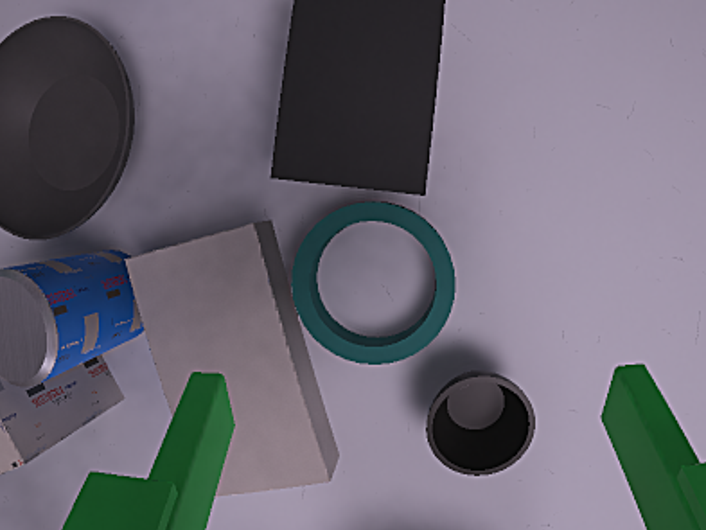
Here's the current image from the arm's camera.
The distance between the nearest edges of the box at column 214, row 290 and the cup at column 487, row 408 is 67 mm.
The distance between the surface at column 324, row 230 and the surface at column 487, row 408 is 156 mm.
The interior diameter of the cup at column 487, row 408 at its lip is 57 mm.
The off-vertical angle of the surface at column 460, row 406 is 90°.
